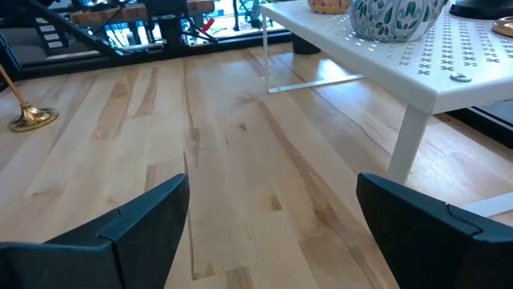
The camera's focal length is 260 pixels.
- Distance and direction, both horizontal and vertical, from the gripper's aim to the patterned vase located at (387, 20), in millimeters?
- About 82 millimetres right and 73 millimetres up.
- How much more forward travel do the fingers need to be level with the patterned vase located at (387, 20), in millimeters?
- Still 104 millimetres.
